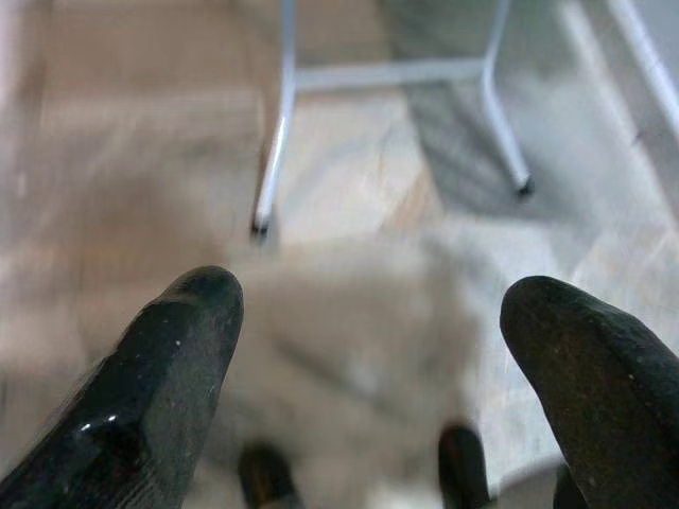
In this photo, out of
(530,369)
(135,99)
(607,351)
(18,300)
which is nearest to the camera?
(607,351)

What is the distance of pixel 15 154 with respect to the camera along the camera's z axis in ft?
2.556

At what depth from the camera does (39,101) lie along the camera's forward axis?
81.0 cm

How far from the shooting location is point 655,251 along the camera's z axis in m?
0.804

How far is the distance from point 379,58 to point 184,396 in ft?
2.979

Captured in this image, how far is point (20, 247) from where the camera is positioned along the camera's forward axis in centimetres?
70.0

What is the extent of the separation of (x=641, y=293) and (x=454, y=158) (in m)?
0.417

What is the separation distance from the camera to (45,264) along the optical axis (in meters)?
0.693

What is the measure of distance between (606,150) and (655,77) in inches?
6.54

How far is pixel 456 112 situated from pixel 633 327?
853mm

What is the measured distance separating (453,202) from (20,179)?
2.561 feet

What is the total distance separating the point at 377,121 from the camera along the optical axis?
82.4 centimetres

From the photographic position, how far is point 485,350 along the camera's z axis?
0.706 meters

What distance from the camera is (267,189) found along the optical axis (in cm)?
70.3

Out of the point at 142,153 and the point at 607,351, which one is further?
the point at 142,153

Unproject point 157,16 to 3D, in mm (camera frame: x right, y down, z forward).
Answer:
(-373, -484, 860)

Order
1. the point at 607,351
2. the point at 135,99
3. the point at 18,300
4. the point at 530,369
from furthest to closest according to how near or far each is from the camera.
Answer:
the point at 135,99
the point at 18,300
the point at 530,369
the point at 607,351

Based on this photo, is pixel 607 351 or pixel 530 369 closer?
pixel 607 351

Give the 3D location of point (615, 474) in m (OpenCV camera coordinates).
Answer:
(0.041, 0.033, 0.065)

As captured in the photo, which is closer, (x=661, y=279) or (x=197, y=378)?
(x=197, y=378)

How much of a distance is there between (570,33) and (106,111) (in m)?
1.000

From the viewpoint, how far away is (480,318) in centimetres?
72.3

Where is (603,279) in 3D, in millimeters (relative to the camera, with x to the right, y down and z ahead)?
(477, 43, 779)
